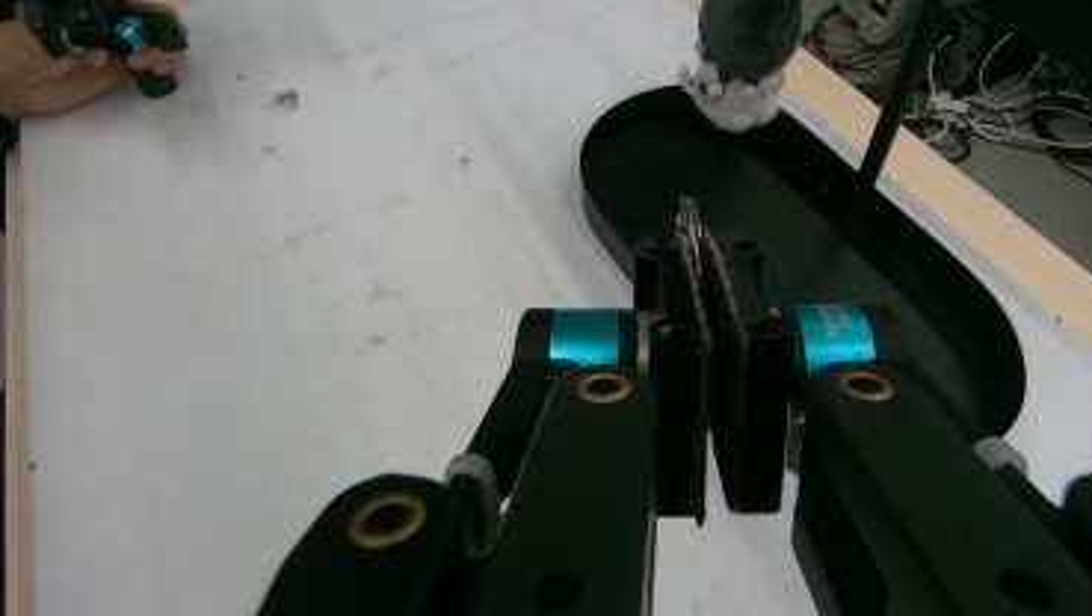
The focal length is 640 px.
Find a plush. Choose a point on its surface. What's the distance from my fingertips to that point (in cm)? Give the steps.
Where the fingertips would meet: at (678, 308), depth ≈ 11.2 cm
Plush: at (750, 4), depth ≈ 33.9 cm
Forward = object depth - fingertip depth = 33.9 - 11.2 = 22.7 cm
Right of the fingertips ≈ 5.7 cm
Down from the fingertips ≈ -14.4 cm
Total distance = √(forward² + right² + down²) = √(22.7² + 5.7² + (-14.4)²) = 27.5 cm
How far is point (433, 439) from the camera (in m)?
0.318
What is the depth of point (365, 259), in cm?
38.7
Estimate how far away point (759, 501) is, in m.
0.084
